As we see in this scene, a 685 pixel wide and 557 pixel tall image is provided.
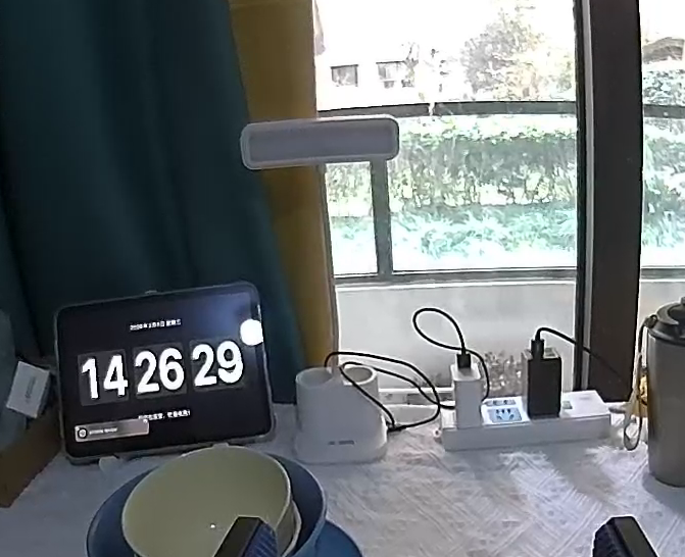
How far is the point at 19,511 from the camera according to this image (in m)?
0.566

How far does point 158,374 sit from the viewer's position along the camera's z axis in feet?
2.239

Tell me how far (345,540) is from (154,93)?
516 millimetres

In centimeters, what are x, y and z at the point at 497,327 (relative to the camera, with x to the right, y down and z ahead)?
(54.1, 17.0, 214.6)

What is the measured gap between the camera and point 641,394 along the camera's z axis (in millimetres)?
549

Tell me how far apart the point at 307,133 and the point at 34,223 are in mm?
377

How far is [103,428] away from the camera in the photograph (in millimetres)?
657

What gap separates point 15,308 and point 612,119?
0.797 metres

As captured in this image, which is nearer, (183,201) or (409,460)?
(409,460)

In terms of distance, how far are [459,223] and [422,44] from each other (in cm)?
102.0

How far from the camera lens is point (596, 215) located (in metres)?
0.739

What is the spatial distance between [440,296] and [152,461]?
1646 mm

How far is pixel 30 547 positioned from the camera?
50.7 centimetres

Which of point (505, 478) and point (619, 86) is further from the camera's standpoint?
point (619, 86)

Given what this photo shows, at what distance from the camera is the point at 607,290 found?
0.756 meters

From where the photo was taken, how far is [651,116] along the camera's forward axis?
206.5 cm

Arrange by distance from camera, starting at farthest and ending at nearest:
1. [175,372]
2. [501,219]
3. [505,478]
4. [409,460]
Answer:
[501,219] → [175,372] → [409,460] → [505,478]

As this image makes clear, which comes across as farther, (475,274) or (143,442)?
(475,274)

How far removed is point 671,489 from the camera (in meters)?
0.508

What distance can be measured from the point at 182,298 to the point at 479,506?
0.400m

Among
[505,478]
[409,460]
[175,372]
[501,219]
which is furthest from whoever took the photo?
[501,219]

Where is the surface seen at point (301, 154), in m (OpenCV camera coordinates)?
(-0.041, -0.121, 0.608)

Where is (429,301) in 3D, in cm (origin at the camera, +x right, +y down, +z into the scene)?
(30.6, 8.0, 220.6)
